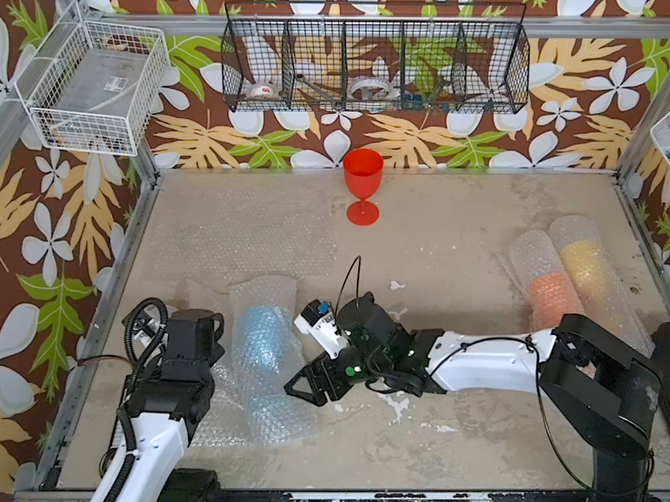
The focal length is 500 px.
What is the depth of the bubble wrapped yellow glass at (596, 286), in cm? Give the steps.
Edges: (573, 296), (620, 275)
Physical span ≈ 9.5 cm
Span in the image = √((620 − 573)² + (296 − 275)²) = 51 px
Depth = focal length × physical span / span in the image = 500 × 9.5 / 51 = 93.1 cm
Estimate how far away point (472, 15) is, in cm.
95.1
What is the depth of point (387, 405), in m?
0.872
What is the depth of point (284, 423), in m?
0.786
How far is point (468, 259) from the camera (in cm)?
107.3
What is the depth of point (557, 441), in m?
0.836
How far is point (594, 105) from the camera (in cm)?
112.4
